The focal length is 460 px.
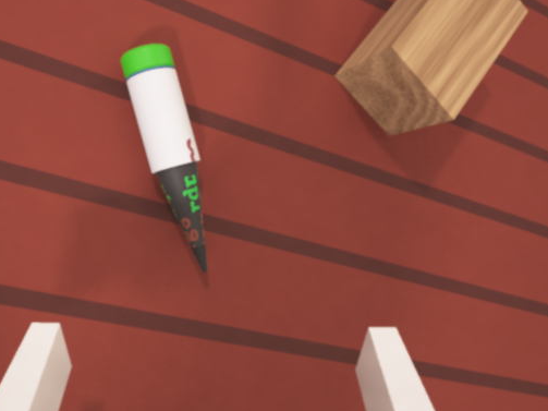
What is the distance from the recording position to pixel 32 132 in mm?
160

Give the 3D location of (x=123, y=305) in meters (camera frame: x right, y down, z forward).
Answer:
(-0.057, 0.038, 0.173)

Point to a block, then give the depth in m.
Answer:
[434,44], 0.194 m

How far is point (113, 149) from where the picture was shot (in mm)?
173

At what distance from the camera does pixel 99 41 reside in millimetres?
171

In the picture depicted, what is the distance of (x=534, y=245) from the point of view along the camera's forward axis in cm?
27.2

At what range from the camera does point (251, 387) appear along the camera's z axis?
195mm

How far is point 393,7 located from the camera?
0.23 meters

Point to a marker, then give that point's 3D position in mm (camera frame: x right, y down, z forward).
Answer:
(167, 136), at (-39, -25, 163)

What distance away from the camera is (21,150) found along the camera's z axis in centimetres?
15.8

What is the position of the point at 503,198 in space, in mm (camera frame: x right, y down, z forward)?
(121, -4, 263)

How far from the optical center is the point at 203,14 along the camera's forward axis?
0.625 ft

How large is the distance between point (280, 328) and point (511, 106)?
0.18 metres

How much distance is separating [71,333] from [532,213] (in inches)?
9.60

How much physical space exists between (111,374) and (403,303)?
13.7 centimetres
